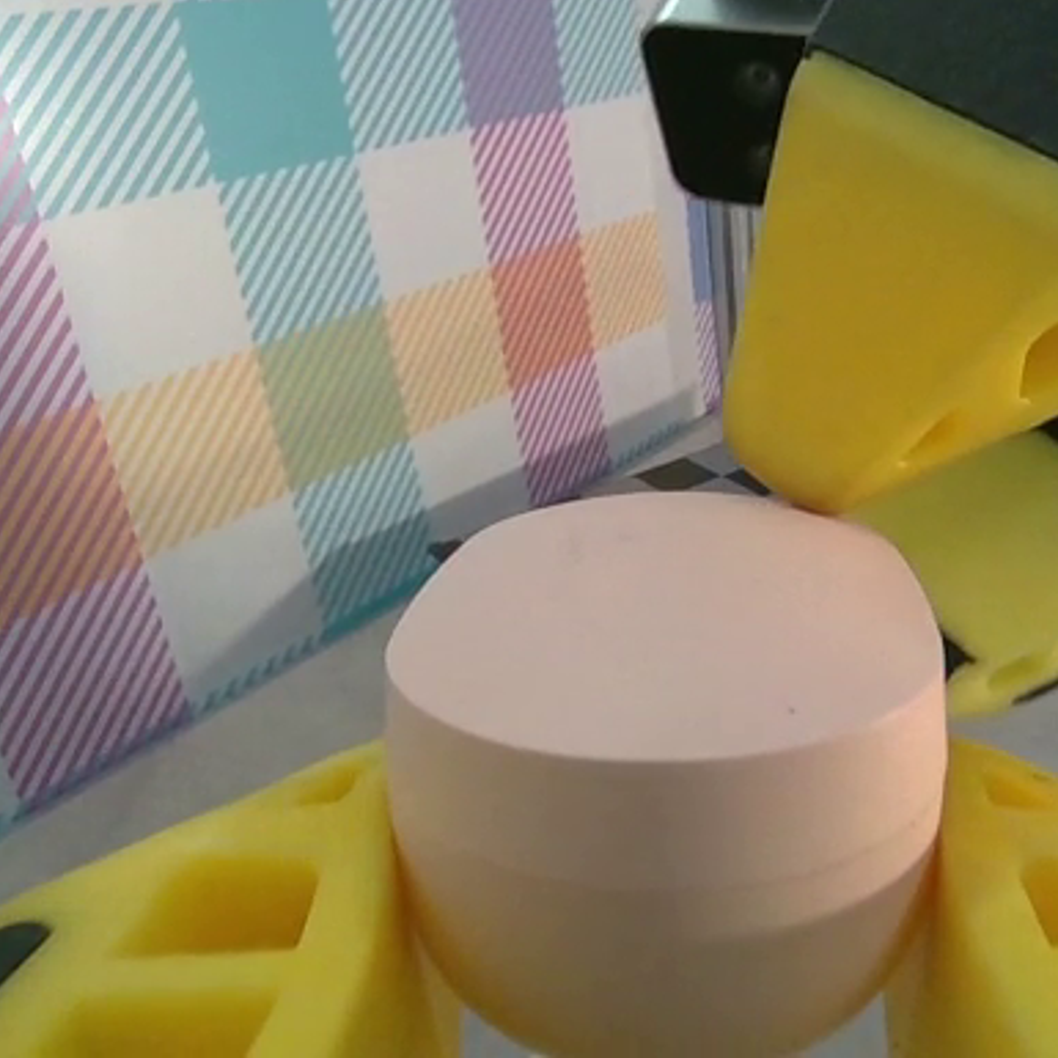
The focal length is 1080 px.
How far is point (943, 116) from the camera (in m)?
0.090
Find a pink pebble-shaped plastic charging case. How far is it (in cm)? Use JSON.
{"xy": [666, 770], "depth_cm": 6.0}
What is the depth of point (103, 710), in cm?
54.2
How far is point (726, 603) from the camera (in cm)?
7.8
